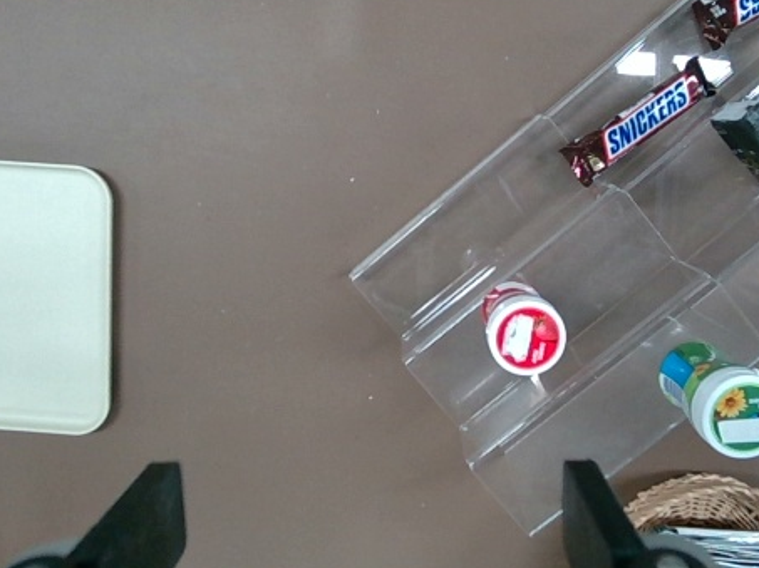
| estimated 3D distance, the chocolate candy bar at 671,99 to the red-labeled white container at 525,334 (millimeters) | 232 |
